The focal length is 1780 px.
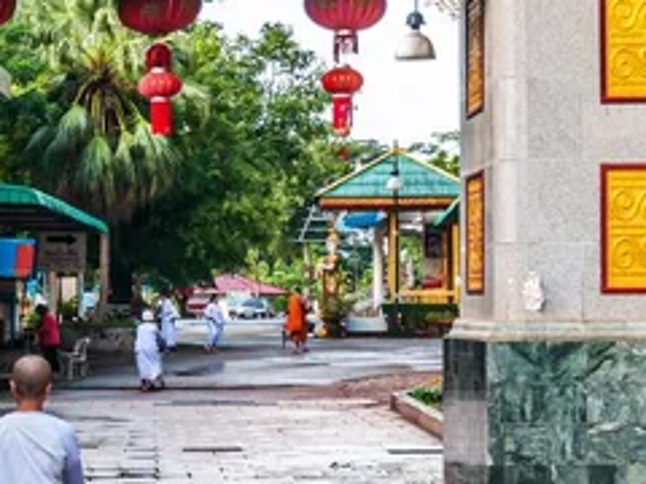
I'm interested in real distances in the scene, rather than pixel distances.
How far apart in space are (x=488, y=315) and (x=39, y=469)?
7232 millimetres

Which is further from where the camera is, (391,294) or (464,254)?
(391,294)

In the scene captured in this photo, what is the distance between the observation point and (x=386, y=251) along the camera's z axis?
62.8 meters

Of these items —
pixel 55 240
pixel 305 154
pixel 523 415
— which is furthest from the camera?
pixel 305 154

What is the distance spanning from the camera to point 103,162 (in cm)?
4390

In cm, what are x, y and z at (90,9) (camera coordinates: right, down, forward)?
(-601, -601, 4575)

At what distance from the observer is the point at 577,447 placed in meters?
13.6

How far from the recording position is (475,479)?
1391cm

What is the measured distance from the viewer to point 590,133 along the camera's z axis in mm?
13761

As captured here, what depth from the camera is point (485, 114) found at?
1433 cm

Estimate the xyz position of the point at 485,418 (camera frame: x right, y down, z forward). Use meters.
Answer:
(1.22, 1.33, 13.56)

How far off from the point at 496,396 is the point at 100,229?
28659 mm

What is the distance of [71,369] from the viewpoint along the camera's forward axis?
1390 inches

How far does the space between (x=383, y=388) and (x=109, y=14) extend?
57.3 feet

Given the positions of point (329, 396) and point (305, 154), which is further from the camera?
point (305, 154)

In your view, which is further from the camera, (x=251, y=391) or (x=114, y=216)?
(x=114, y=216)

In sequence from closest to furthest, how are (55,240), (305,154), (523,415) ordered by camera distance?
1. (523,415)
2. (55,240)
3. (305,154)

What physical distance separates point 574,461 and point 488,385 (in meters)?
0.87

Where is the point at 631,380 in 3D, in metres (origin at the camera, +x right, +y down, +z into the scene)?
(2.33, 1.05, 13.66)

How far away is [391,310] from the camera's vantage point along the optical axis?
183 feet

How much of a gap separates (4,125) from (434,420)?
26193mm

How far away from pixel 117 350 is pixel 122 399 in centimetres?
1536

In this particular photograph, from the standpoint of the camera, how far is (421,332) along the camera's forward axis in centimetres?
5508
